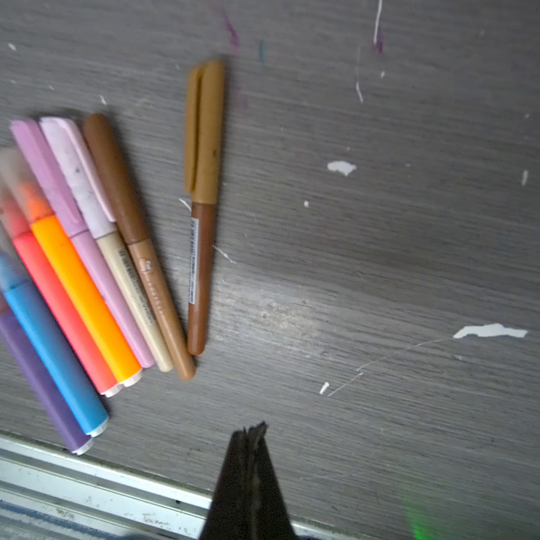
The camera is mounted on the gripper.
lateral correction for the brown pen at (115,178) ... Left 2.5 inches.
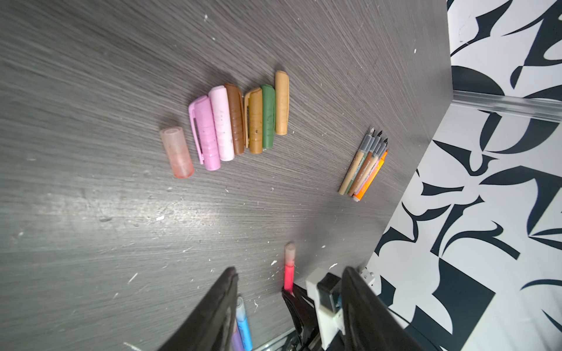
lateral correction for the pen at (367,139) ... Right 5.7 inches.
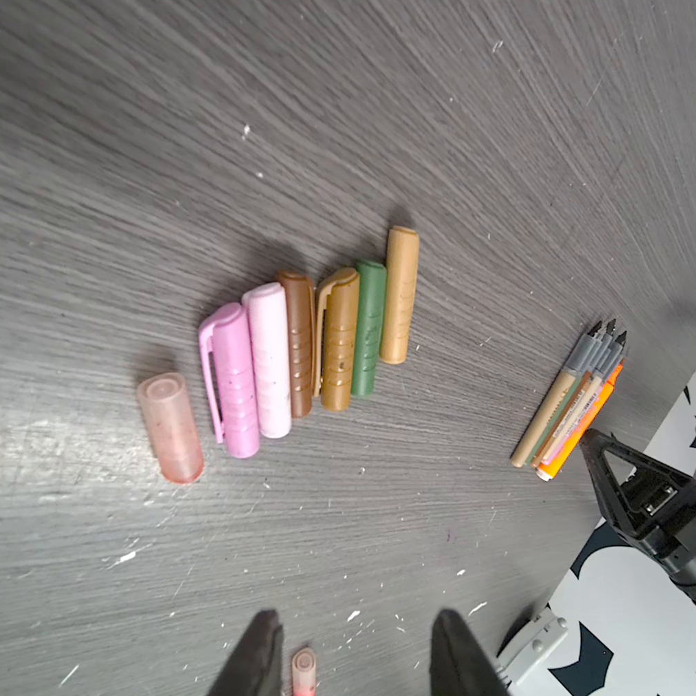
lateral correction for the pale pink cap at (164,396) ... Left 2.3 inches.
